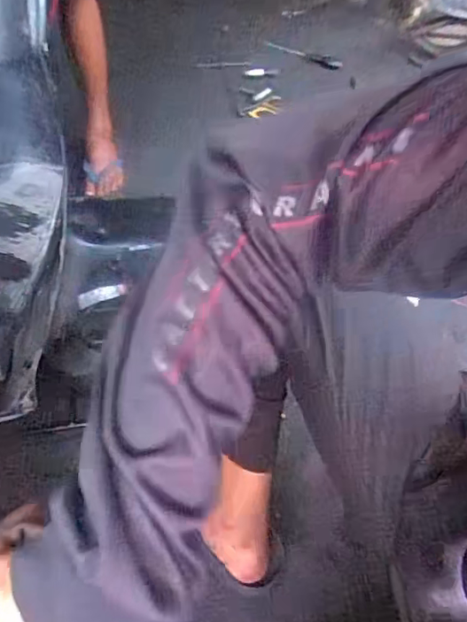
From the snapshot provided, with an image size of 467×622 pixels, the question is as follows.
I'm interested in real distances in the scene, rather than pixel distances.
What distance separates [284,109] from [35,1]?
1007 mm

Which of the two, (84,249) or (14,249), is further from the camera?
(84,249)

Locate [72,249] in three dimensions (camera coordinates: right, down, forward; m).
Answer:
(-0.340, -0.129, 1.062)

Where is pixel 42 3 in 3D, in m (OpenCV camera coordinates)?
(-0.273, -0.440, 0.710)

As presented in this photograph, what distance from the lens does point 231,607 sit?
0.699 meters

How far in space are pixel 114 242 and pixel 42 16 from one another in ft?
1.563

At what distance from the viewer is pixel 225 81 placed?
1.629m

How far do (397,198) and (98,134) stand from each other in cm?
122.5

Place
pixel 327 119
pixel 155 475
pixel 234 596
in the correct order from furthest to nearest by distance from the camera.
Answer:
1. pixel 327 119
2. pixel 234 596
3. pixel 155 475

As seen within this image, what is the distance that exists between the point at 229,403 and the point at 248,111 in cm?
140.7

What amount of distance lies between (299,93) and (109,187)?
85.1cm

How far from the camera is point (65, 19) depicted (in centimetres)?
99.3

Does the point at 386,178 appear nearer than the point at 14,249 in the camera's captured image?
Yes

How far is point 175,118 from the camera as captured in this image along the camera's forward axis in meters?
1.422

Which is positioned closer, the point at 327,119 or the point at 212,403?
the point at 212,403

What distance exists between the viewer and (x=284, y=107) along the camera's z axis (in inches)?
62.81

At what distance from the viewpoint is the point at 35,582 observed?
253 millimetres

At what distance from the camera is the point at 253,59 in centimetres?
158.1

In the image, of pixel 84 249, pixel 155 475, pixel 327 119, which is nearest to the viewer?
pixel 155 475

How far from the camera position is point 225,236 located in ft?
0.893

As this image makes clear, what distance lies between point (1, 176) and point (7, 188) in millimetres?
39

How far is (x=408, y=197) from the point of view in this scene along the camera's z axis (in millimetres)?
267

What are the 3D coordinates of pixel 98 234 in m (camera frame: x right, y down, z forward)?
(-0.288, -0.163, 1.083)
